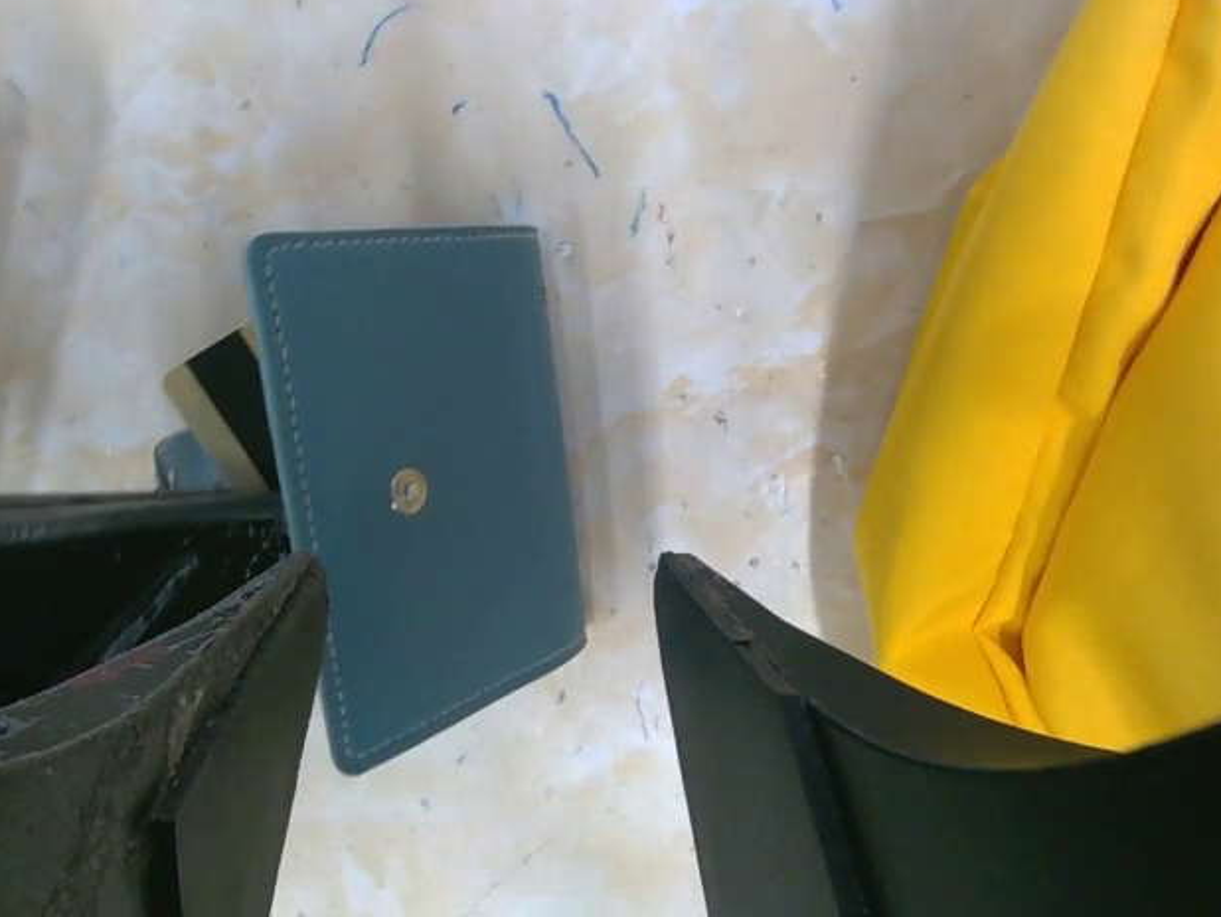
real length of the teal cover, in millimeters? Use a full sentence.
The maximum extent of the teal cover is roughly 100mm.
What depth would a depth sensor at the camera report for the teal cover, in millimeters? Use a full sentence.
The camera sees the teal cover at a depth of 169mm.
